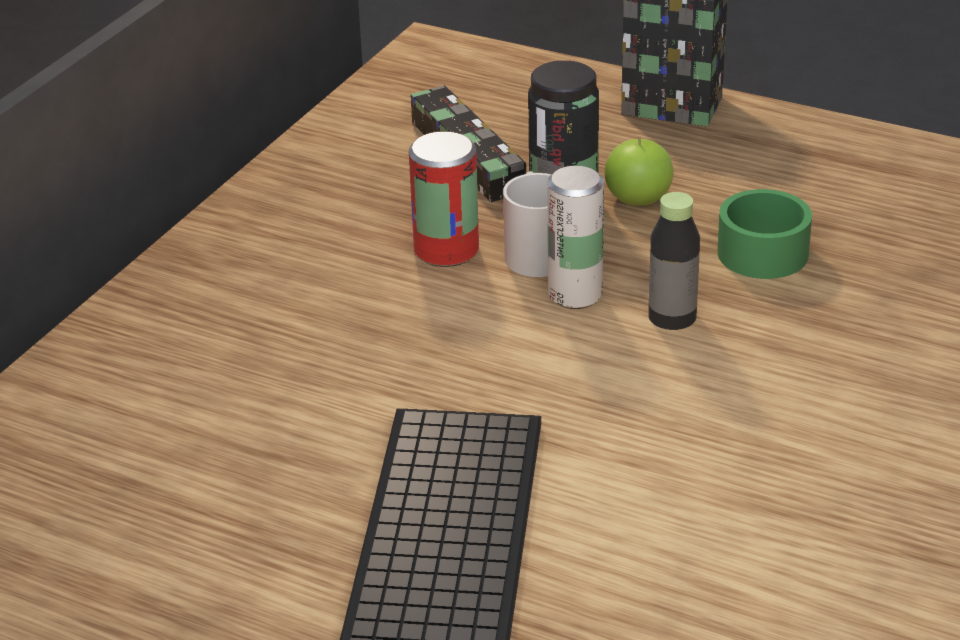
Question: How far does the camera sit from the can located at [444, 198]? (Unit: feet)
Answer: 6.2ft

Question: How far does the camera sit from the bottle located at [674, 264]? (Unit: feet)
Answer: 5.9ft

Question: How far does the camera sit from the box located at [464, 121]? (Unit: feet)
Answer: 6.9ft

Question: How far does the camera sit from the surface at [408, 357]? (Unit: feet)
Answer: 6.0ft

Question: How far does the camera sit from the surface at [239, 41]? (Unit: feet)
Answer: 7.3ft

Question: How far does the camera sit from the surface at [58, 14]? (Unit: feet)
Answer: 12.9ft

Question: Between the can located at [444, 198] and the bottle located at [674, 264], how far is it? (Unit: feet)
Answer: 0.8ft

